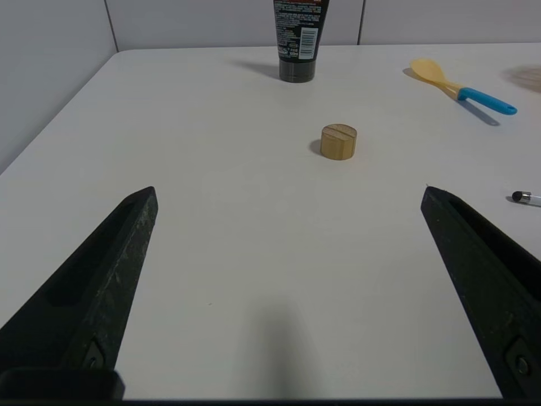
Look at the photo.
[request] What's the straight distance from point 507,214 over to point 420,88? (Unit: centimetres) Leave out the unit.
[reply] 23.6
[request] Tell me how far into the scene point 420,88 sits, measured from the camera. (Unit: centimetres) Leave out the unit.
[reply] 46.1
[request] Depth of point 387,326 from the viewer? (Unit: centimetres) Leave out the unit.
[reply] 20.7
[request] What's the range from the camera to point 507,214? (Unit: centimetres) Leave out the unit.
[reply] 28.0
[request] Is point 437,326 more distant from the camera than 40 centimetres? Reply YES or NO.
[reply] NO.
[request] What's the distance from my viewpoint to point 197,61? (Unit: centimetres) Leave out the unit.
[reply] 54.6
